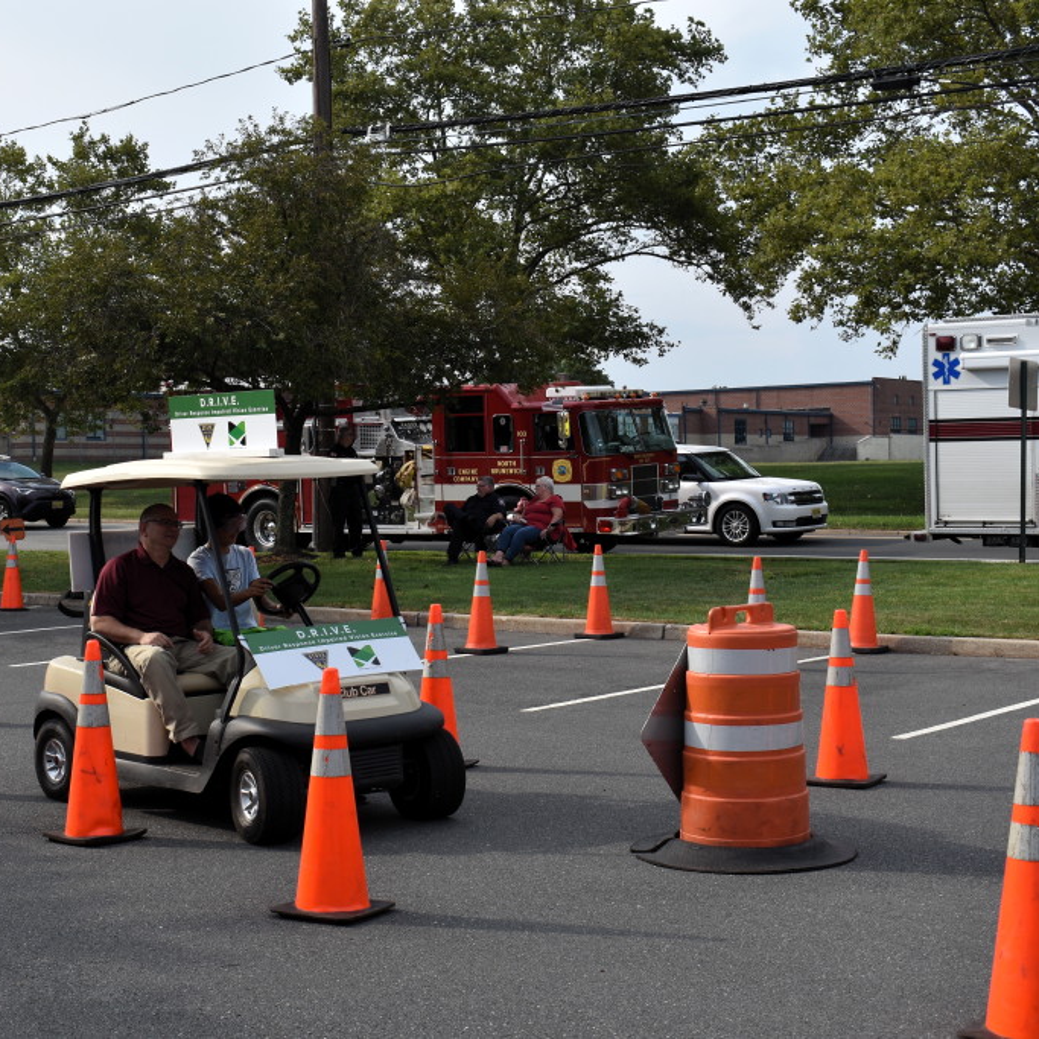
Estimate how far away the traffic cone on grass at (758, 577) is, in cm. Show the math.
Edge pixels: (757, 555), (757, 604)
True size ≈ 38.4 cm
Apparent size = 604 - 555 = 49 px
Focal length ≈ 1690 px
Depth = focal length × true size / apparent size = 1690 × 38.4 / 49 = 1324.4 cm
